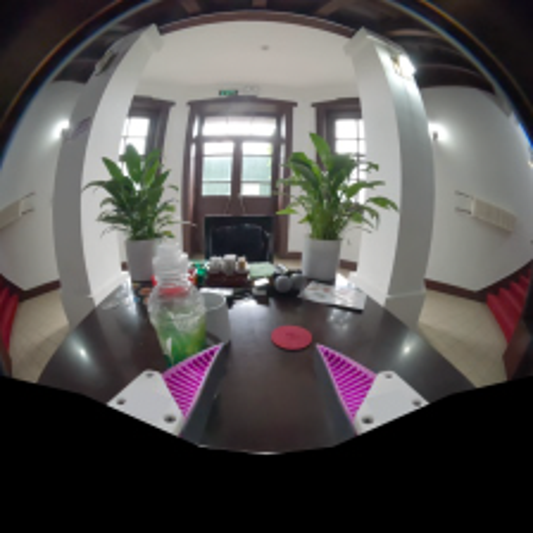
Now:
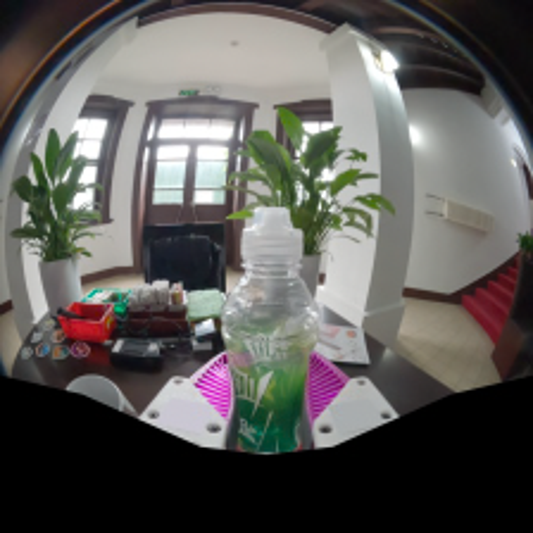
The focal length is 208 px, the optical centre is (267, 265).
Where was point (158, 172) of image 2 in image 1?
[205, 166]
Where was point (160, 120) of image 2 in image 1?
[203, 118]
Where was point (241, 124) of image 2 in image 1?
[282, 122]
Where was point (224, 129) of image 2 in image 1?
[266, 126]
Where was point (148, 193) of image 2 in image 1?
[197, 186]
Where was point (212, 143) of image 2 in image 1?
[256, 139]
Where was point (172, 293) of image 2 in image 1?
[238, 262]
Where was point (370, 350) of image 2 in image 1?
[366, 304]
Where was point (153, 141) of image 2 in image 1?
[198, 138]
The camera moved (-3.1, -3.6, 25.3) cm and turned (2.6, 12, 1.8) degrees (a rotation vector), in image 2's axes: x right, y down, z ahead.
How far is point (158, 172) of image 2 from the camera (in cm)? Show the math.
Same point in image 1: (205, 166)
Lens distortion: too large to triangulate
Depth ≈ 292.6 cm
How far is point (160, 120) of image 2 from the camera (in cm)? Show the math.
Same point in image 1: (203, 118)
Lens distortion: too large to triangulate
Depth ≈ 259.4 cm
